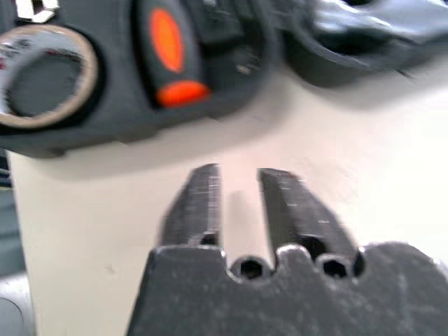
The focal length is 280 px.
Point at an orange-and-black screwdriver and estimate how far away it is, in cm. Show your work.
Pixel: (169, 45)
Edge pixels: (143, 57), (197, 43)
Apparent size = √((197 - 143)² + (57 - 43)²) = 56 px
True size ≈ 2.9 cm
Distance = focal length · true size / apparent size = 280 · 2.9 / 56 = 14.5 cm
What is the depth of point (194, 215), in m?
0.072
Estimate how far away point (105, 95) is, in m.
0.140
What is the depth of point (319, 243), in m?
0.067
